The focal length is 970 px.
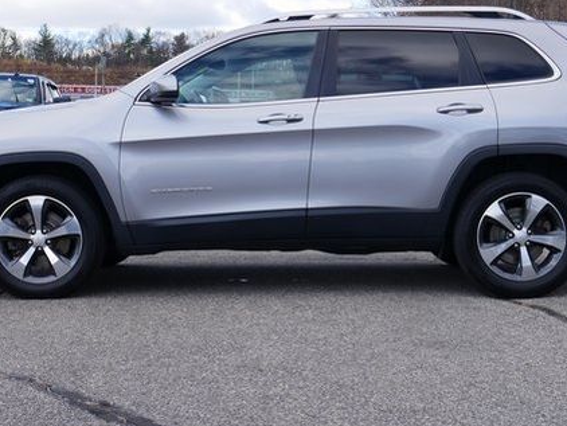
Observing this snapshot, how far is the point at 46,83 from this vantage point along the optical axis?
15303mm

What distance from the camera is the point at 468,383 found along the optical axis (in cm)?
460

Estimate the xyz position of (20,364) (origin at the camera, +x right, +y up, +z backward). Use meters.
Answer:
(-1.35, -0.78, -4.97)

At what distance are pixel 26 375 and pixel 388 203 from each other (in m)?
2.64

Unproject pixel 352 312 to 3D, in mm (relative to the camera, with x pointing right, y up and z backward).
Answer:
(438, -629, -6130)

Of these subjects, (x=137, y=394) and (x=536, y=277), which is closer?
(x=137, y=394)

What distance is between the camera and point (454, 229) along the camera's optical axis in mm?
6411

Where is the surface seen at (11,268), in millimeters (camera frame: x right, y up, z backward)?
(-1833, -371, -6508)

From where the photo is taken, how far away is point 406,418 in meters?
4.13

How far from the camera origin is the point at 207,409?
4.26m

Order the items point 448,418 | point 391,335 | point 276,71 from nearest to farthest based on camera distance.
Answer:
1. point 448,418
2. point 391,335
3. point 276,71

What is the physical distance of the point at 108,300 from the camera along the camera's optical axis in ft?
21.6

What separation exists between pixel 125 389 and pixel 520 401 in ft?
5.95

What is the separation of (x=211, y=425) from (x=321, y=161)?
2.63 metres

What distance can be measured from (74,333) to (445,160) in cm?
257

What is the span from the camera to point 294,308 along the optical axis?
247 inches

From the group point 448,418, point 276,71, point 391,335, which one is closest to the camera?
point 448,418

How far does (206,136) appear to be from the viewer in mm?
6366

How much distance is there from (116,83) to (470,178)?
127 inches

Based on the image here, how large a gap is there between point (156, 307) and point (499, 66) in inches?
109

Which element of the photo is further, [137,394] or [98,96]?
[98,96]

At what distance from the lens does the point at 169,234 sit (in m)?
6.42
